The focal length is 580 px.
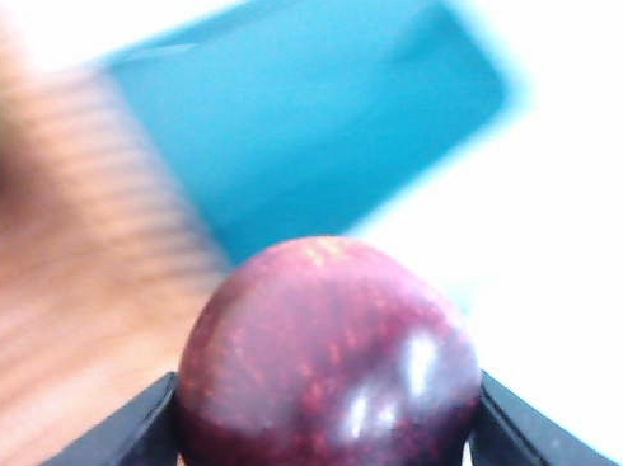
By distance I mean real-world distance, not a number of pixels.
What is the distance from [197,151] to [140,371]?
0.431ft

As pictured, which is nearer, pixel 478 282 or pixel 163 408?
pixel 163 408

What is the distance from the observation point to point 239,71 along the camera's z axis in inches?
14.07

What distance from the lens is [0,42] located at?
10.16 inches

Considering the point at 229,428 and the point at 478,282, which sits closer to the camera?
the point at 229,428

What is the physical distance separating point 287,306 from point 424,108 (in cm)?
31.5

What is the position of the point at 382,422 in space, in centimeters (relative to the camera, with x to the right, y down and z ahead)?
(1.1, 3.1, 9.3)

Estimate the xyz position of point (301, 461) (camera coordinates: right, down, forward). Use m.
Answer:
(-0.002, 0.037, 0.093)

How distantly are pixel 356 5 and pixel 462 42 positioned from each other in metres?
0.082

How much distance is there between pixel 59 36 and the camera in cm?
33.4

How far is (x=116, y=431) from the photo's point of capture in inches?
3.75

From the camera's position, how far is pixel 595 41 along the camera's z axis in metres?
0.464

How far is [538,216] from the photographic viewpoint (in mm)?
388

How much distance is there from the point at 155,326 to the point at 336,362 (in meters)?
0.163

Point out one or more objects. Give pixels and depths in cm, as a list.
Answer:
- plum [328, 384]: 9.4 cm

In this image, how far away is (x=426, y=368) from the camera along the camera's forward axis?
97mm

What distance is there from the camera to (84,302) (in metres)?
0.262

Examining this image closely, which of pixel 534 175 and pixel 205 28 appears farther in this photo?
pixel 534 175
